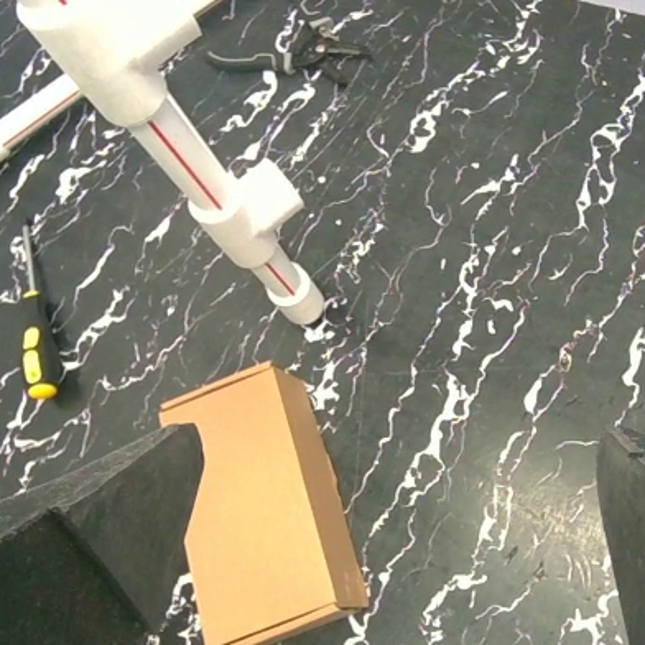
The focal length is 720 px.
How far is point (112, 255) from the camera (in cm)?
64.4
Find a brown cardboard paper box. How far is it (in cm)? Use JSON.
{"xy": [272, 558], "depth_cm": 46.6}
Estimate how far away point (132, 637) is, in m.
0.115
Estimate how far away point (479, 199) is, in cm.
59.3
